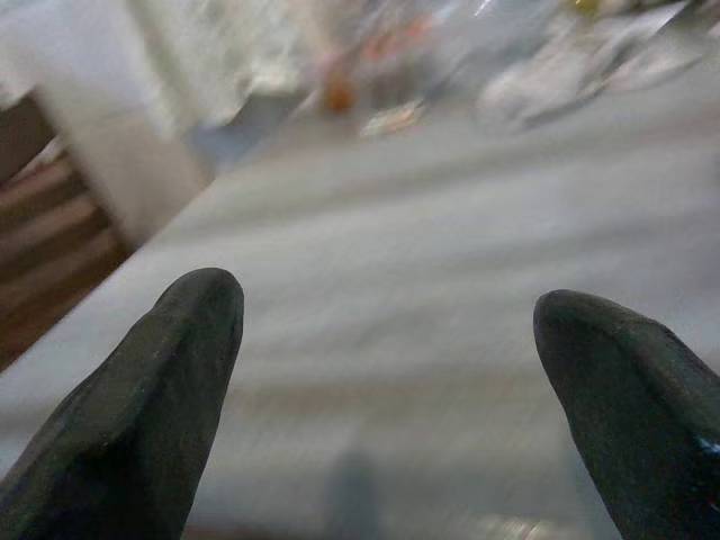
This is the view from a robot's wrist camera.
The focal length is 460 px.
Tell me the distance from the camera to the point at (390, 117). A rough figure will do. Answer in a sentence.

The depth is 43 cm.

Does the point at (518, 262) appear deeper in the image than the point at (412, 66)? Yes or no?

no

What is the depth value of the point at (384, 93)? A rough figure will do. Tell me briefly.

Estimated at 42 cm.

